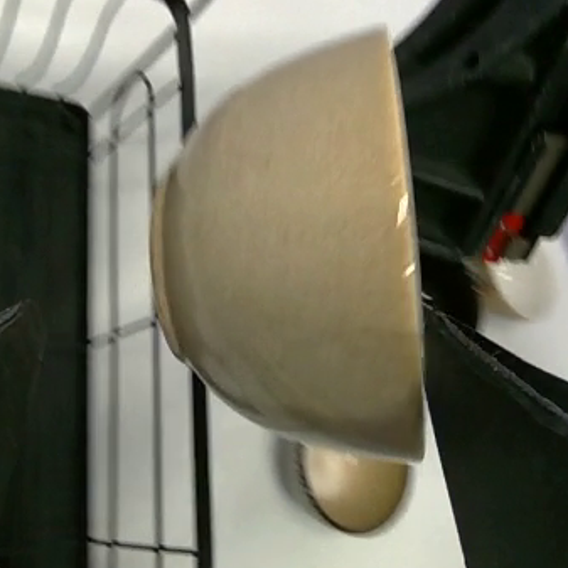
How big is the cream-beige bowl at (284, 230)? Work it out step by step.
Real size ≈ 8.7 cm
Opposite edges: (271, 72), (297, 438)
Size in pixels = √((297 - 271)² + (438 - 72)²) = 367 px
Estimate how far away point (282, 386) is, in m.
0.145
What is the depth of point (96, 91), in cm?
55.3
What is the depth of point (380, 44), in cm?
15.1
